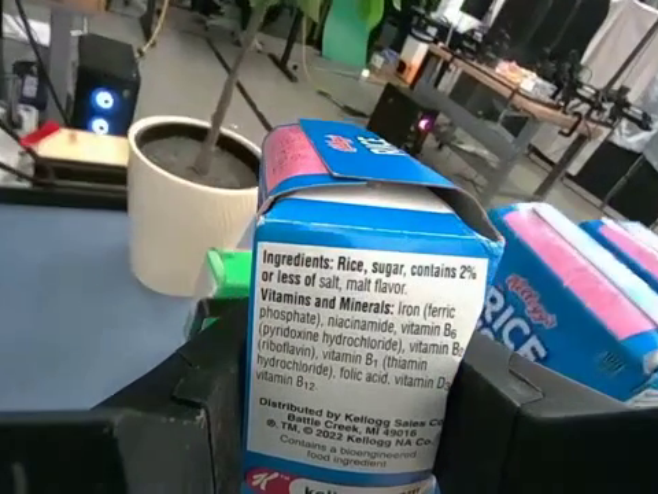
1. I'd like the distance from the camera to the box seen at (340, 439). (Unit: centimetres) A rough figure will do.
8
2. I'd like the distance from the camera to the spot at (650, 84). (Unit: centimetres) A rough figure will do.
399
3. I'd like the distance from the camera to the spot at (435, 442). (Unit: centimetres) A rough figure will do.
8
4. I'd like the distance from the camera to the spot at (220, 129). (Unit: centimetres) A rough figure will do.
45
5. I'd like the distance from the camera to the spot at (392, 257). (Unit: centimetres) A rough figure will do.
7
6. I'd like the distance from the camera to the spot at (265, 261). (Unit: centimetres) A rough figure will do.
7
